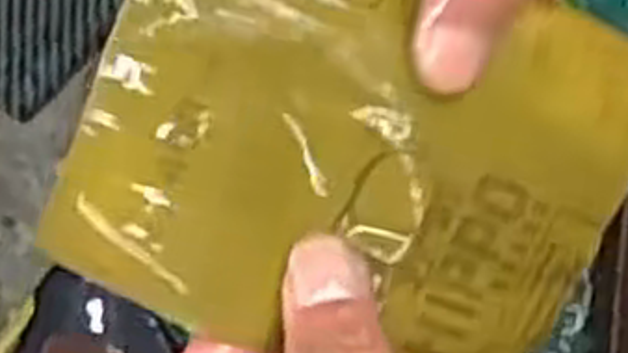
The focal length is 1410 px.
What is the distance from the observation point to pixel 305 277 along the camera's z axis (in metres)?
0.34

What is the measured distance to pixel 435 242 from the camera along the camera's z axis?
347 millimetres

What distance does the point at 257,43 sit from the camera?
1.076ft

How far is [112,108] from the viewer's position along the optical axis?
32.0 cm

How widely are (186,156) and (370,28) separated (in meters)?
0.05

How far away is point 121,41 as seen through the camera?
322mm

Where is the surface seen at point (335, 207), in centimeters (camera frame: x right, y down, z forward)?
(0.5, 0.7, 34.0)

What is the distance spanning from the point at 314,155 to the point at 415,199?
28 mm

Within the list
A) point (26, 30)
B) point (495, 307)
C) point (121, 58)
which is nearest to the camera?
point (121, 58)

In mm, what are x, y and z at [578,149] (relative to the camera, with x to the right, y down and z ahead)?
(67, -7, 358)

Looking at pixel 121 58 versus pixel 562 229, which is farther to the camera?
pixel 562 229

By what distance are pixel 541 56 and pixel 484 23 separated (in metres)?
0.03

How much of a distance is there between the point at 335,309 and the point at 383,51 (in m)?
0.06

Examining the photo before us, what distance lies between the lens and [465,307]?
35.6cm

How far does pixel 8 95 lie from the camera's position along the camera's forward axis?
1.533 ft

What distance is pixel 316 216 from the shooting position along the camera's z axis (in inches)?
13.34

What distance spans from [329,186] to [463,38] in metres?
0.05

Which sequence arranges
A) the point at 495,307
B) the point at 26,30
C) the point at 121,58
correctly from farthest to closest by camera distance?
1. the point at 26,30
2. the point at 495,307
3. the point at 121,58

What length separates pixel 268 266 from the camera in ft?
1.10

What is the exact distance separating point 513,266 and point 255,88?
84mm

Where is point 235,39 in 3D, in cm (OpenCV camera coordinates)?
(-1.8, -3.2, 32.6)

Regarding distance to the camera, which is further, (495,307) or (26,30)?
(26,30)
